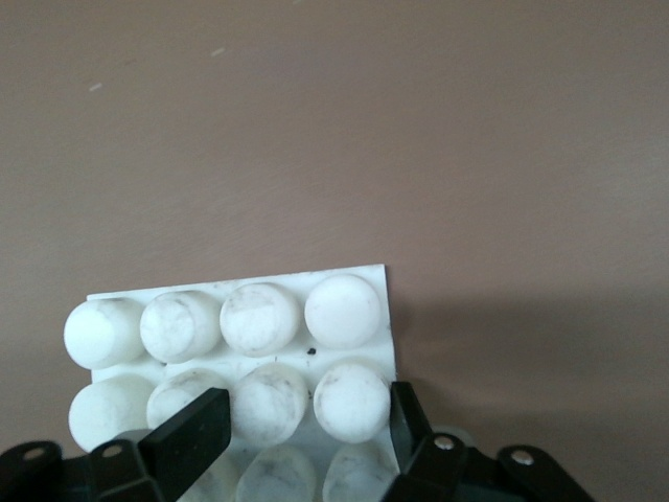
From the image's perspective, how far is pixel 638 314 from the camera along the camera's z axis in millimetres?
152

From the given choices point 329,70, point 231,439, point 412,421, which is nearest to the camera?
point 412,421

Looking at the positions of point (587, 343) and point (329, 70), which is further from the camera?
point (329, 70)

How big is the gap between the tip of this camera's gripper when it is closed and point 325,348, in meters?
0.028

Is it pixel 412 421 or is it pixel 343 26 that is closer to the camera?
pixel 412 421

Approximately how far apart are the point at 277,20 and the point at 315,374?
156 millimetres

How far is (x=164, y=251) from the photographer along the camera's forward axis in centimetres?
18.2

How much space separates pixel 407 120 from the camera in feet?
0.560

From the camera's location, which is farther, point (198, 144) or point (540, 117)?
point (198, 144)

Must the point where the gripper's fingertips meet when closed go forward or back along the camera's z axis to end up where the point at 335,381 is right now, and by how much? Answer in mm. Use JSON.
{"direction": "back", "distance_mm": 28}

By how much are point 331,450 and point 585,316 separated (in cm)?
10.9

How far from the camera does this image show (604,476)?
0.149m

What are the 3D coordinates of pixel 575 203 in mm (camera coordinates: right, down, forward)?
(94, -19, 158)

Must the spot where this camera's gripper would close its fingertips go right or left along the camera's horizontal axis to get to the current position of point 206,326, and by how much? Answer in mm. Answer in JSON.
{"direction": "left", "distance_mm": 37}

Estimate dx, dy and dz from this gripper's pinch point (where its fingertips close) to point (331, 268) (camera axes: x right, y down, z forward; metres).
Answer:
(0.009, -0.053, 0.007)

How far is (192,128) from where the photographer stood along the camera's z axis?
185mm

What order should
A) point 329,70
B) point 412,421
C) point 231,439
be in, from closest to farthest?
point 412,421 < point 231,439 < point 329,70

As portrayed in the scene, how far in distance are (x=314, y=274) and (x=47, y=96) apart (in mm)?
165

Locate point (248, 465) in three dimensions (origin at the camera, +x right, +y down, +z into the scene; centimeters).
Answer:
(-3.3, 8.0, 15.1)

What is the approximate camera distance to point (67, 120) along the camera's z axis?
7.69 inches

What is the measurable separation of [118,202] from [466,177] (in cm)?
15.7

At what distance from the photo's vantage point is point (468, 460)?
109 mm

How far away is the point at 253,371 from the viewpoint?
0.146m

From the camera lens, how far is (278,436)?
0.136 meters

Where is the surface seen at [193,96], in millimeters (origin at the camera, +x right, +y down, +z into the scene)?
(-66, -72, 186)

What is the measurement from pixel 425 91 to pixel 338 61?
0.135ft

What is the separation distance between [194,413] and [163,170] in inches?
4.38
